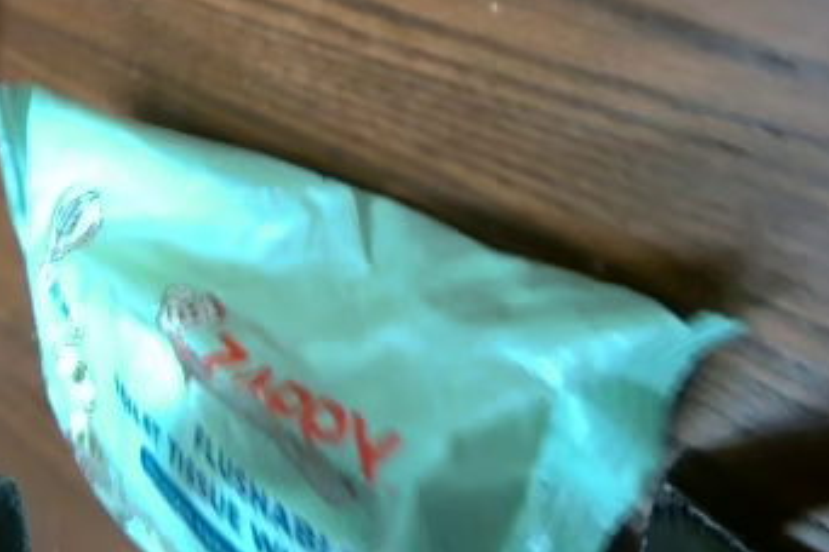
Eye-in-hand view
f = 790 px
Relative to the claw's center line in the wrist camera, how far up or down is the wipes pack near x=318, y=407 in mm?
Up: 13 millimetres.
Tell me the sideways distance I'd have to cover to line up with the wipes pack near x=318, y=407. In mm, please.
Left: 2 millimetres.
What's the approach distance from the fingertips to the wipes pack near x=318, y=407 in mm?
5 millimetres.
